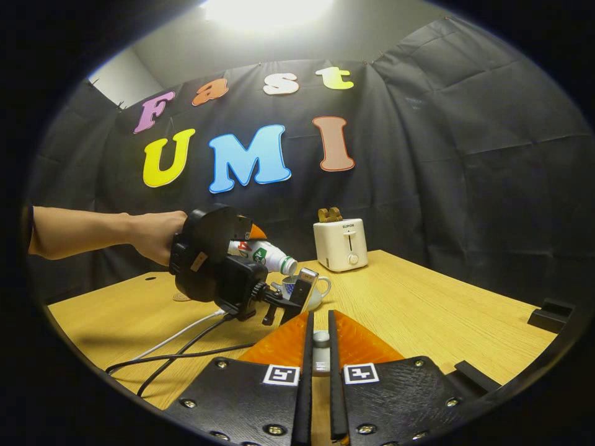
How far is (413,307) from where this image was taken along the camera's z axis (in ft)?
0.79

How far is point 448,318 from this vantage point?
0.18m

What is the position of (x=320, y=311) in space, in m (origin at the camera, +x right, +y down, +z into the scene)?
(0.037, 0.170, 0.301)

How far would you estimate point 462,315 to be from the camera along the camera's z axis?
0.543 feet

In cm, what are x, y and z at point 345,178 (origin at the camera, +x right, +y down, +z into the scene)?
(20.5, -22.2, 81.6)

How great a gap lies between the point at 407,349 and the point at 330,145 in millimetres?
870

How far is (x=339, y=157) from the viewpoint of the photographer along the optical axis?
2.684 feet

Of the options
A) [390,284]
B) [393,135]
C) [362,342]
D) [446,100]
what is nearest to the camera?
[362,342]

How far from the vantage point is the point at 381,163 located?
78.9 cm

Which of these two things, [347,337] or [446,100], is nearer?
[347,337]

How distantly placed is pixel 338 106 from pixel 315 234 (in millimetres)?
757

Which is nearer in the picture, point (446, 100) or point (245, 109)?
point (446, 100)

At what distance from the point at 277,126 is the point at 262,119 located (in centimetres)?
9.6

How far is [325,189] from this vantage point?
81.2 centimetres

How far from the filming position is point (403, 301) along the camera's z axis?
27.1 cm

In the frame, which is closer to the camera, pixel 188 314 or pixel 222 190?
pixel 188 314

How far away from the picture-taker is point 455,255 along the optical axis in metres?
0.50

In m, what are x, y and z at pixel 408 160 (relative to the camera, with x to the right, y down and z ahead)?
(0.462, -0.304, 0.701)

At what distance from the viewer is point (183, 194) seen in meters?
0.78

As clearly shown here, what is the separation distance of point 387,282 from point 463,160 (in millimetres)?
539

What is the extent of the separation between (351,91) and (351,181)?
2.104ft

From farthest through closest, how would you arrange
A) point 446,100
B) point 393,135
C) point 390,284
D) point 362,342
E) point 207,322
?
point 393,135, point 446,100, point 390,284, point 207,322, point 362,342

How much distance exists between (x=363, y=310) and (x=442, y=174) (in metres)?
0.62
